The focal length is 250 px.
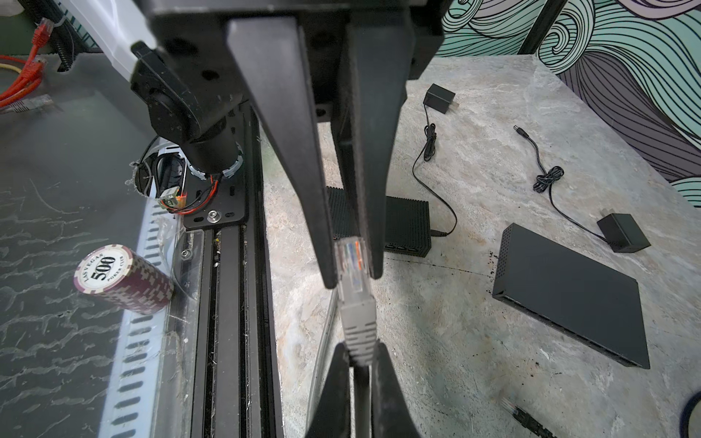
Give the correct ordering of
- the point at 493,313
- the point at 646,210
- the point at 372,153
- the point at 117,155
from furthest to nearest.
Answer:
the point at 646,210 > the point at 117,155 > the point at 493,313 > the point at 372,153

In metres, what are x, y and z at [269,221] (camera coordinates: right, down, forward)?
(-0.118, 0.008, 0.322)

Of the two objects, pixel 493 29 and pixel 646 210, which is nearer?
pixel 646 210

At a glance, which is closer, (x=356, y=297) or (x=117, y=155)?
(x=356, y=297)

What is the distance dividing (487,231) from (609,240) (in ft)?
0.62

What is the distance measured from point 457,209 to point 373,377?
1.081ft

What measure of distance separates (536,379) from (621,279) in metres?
0.17

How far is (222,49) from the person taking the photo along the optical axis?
0.07 m

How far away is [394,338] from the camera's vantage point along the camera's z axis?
10.54 inches

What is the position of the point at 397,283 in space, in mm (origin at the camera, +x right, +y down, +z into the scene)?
(44, 78, 300)

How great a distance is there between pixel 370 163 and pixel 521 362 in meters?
0.31

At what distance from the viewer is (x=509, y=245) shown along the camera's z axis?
31.7 cm

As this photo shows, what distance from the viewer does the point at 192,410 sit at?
0.22 meters

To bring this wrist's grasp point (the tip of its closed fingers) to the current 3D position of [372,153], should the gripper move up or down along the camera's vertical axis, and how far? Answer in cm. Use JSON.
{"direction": "up", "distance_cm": 6.9}

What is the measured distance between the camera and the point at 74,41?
0.44 metres

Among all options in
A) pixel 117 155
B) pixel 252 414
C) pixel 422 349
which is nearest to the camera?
pixel 252 414

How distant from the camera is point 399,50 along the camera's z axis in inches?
2.87

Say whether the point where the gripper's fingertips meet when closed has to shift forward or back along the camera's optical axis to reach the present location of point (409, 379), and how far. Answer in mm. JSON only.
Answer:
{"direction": "forward", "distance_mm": 156}

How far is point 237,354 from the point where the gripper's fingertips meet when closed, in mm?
208

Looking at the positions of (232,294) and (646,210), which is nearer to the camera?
(232,294)

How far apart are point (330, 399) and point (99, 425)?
27.9 cm

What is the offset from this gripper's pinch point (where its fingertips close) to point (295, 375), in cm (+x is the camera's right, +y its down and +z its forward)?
(-6.3, 9.7, 14.8)

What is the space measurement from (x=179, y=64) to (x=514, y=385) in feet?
1.16

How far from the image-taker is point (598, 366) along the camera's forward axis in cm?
27.8

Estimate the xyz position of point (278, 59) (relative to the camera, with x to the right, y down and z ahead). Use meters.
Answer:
(-0.022, -0.039, 0.066)

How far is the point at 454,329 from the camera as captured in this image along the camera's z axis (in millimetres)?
281

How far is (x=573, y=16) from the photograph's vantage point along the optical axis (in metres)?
0.59
